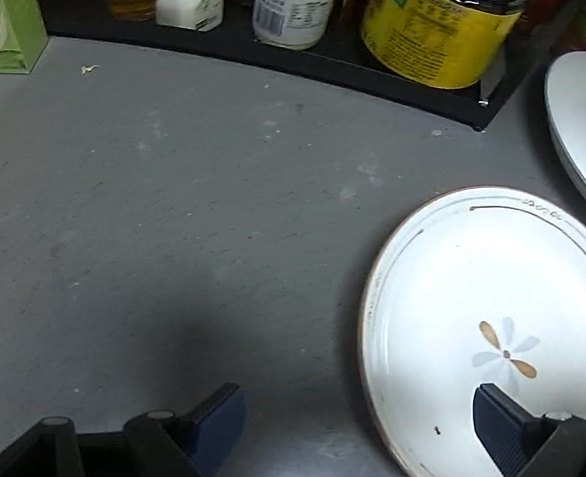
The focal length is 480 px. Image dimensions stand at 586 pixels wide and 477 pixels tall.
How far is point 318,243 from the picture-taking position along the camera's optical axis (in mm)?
278

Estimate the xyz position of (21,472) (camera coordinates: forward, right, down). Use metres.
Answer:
(0.076, -0.056, 0.043)

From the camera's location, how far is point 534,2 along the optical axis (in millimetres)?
351

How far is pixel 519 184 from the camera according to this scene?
12.60 inches

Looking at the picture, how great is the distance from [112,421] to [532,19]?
1.485ft

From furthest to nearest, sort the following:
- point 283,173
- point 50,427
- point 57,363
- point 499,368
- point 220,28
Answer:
point 220,28, point 283,173, point 499,368, point 57,363, point 50,427

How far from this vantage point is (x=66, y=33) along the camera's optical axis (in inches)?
12.24

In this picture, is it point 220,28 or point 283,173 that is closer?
point 283,173

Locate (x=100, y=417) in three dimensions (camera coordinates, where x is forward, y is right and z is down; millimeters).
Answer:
(223, -102, 89)

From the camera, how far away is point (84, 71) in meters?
0.305

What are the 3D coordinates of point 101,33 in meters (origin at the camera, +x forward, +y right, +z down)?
(0.311, -0.144, -0.150)

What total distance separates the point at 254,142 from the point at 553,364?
0.767 feet

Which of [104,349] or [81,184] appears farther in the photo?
[81,184]

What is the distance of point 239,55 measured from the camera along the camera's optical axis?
0.318 metres

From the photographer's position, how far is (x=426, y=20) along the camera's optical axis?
261 mm

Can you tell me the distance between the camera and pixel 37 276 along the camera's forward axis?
0.247 metres

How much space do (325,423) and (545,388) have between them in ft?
0.450

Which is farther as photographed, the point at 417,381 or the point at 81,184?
the point at 81,184

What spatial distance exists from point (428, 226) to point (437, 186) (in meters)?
0.055

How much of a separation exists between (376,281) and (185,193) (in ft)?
0.402

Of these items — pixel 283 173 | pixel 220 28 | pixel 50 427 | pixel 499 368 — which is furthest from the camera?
pixel 220 28

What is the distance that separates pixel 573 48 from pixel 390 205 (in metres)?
0.264

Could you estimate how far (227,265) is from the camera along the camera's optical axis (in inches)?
10.42
